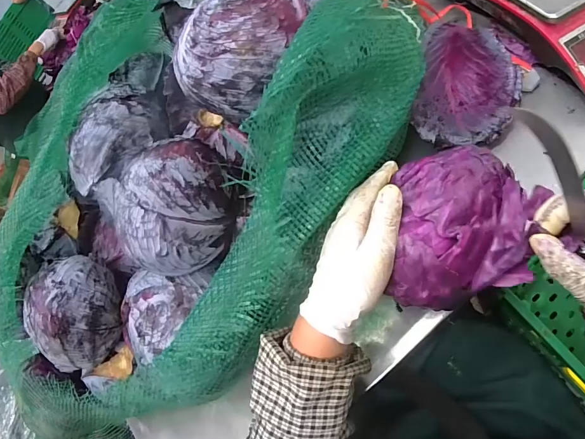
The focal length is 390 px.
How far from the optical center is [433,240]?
0.266 m

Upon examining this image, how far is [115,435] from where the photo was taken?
1.933 feet

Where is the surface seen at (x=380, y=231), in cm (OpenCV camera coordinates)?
(6.3, 0.8, 27.3)

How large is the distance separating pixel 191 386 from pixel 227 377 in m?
0.039

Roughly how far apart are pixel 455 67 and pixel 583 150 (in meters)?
0.188

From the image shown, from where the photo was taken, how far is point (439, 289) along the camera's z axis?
0.273 meters

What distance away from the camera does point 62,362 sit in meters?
0.359

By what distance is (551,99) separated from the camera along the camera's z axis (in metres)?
0.390

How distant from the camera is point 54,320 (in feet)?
1.130

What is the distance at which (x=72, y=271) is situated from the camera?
371 millimetres

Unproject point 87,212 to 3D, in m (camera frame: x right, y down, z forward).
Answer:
(-0.273, -0.016, 0.463)

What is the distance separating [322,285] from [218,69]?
0.198 metres

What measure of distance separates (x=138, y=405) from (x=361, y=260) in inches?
13.57

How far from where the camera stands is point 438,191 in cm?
26.8

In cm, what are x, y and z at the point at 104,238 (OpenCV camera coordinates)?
(-23.8, 1.6, 44.7)

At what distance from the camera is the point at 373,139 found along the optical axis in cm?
33.2

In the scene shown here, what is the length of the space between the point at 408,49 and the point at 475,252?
18.7 cm
